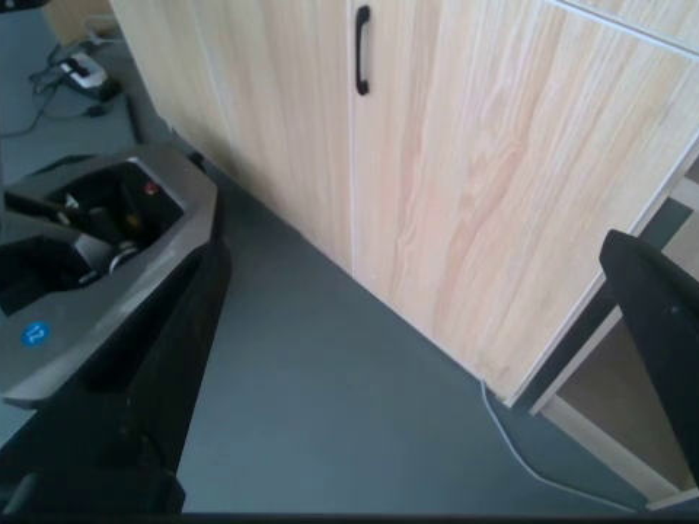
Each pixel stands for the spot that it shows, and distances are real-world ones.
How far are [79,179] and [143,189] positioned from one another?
133 millimetres

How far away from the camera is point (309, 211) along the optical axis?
1.030 m

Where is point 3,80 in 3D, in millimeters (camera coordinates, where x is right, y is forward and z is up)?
(-1077, 1574, 568)

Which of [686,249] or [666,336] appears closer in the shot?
[666,336]

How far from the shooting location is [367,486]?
0.901 m

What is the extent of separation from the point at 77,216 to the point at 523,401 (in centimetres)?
98.2

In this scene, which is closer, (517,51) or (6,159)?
(517,51)

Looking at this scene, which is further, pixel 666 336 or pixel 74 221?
pixel 74 221

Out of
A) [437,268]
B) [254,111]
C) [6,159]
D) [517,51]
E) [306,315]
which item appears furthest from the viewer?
[6,159]

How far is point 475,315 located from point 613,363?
0.334m

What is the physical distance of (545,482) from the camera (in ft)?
2.947

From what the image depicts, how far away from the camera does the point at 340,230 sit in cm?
98.4

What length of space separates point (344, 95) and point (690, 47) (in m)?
0.446

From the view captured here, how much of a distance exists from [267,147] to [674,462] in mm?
952

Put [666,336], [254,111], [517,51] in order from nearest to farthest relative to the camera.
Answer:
[666,336]
[517,51]
[254,111]

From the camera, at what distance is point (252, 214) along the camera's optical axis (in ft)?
4.224

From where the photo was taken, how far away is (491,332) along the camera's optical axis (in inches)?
32.70

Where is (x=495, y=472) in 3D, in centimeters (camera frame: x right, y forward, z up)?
(28.7, 91.1, -40.6)

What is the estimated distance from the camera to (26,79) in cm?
157.0

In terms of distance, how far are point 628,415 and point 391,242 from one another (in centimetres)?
54.7

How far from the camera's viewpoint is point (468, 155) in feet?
2.026

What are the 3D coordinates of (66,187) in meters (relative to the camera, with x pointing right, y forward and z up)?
(-0.588, 1.044, 0.157)

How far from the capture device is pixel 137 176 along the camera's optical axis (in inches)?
42.62
